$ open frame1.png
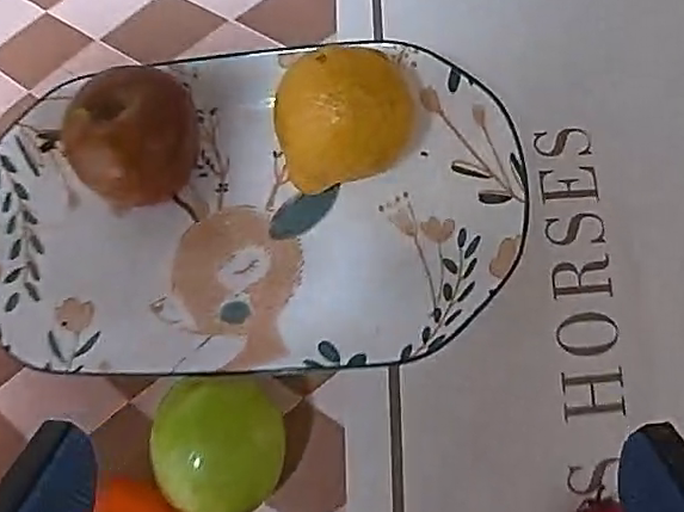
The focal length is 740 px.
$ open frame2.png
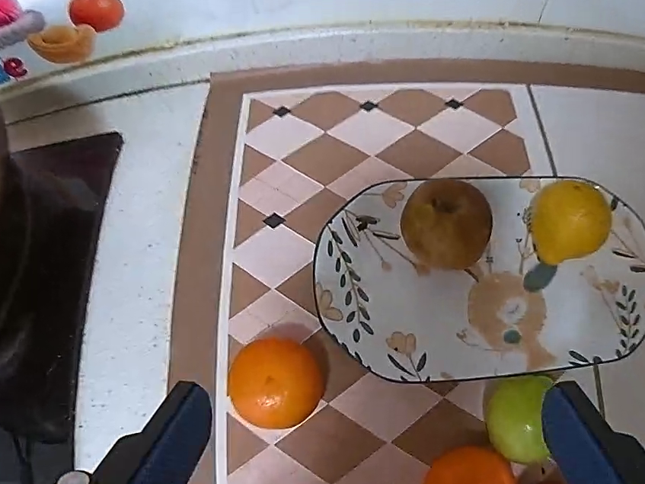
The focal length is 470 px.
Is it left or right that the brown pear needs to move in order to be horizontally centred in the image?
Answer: Left
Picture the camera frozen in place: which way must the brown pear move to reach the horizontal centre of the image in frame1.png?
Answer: Right
